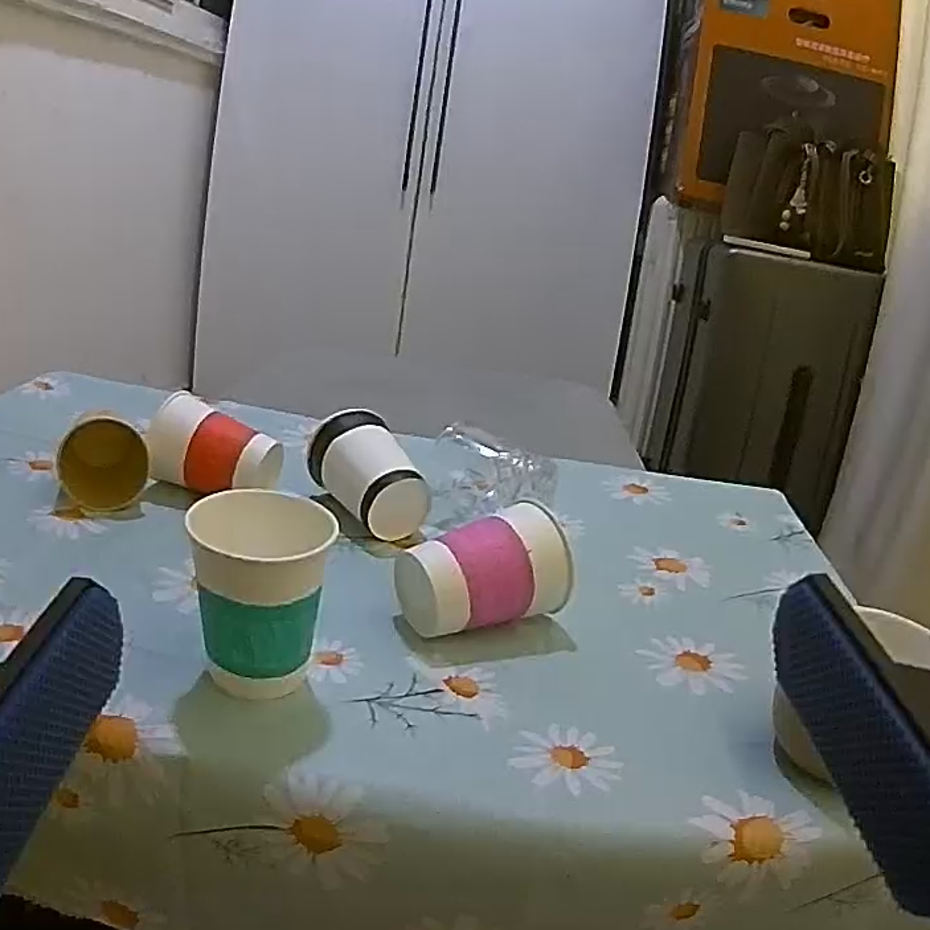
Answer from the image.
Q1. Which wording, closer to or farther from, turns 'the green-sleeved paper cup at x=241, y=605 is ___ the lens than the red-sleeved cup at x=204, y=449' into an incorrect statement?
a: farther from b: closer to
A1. a: farther from

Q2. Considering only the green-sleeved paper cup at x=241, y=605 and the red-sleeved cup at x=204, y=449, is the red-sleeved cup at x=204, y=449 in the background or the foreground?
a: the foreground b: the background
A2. b: the background

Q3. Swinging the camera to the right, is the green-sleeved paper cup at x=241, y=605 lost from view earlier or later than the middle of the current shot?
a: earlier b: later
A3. a: earlier

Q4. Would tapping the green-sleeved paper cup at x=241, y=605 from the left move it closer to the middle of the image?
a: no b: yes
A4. b: yes

